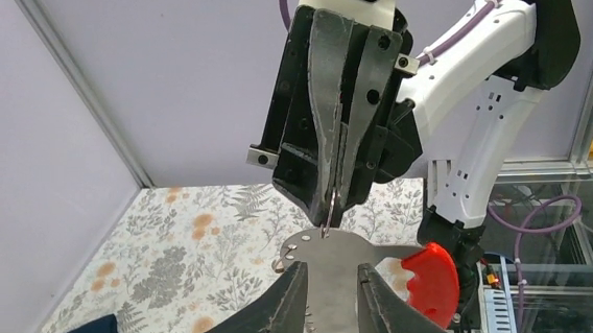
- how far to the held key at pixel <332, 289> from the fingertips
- about 2.3 cm
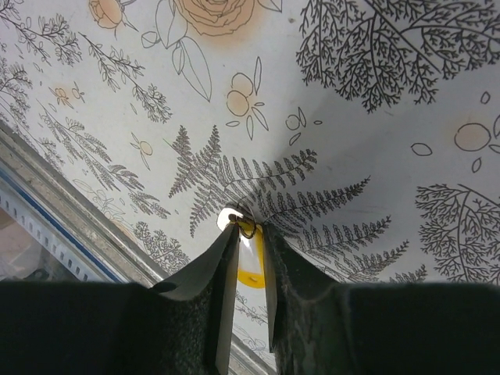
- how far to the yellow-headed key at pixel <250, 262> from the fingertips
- about 2.9 cm
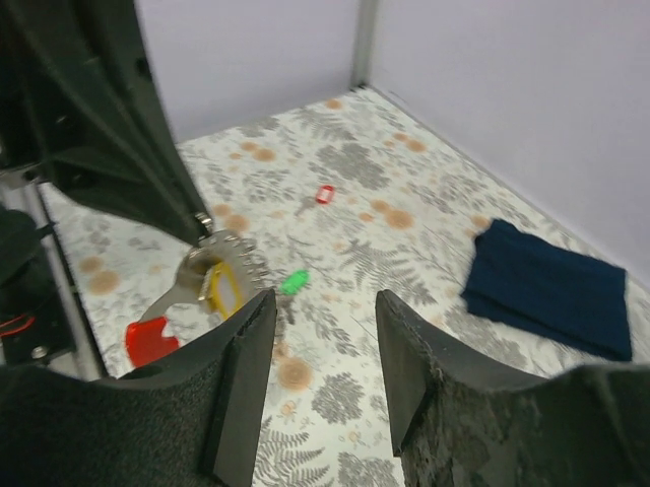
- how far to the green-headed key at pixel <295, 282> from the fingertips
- about 41.1 cm
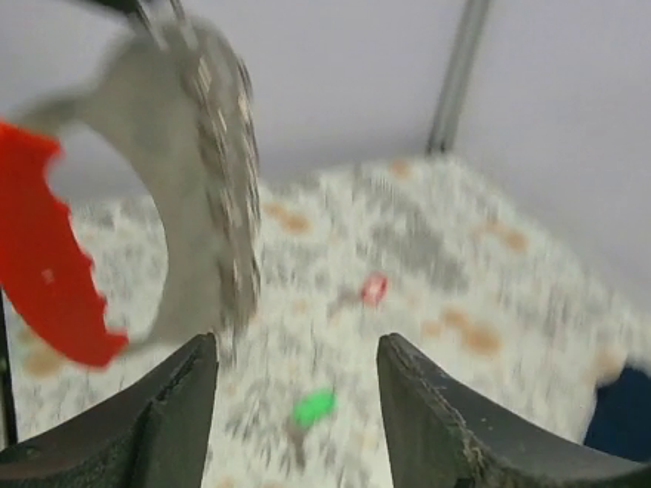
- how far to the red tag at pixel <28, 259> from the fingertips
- about 7.7 cm
